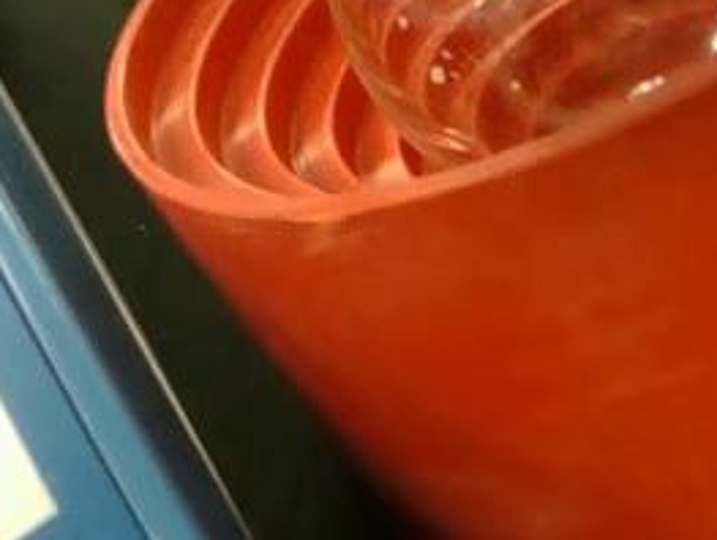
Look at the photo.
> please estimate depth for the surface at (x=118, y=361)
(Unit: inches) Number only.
5.4
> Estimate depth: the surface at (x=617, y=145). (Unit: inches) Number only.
4.5
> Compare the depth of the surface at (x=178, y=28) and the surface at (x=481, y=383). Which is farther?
surface at (x=178, y=28)
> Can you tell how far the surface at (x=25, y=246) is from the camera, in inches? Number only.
5.7
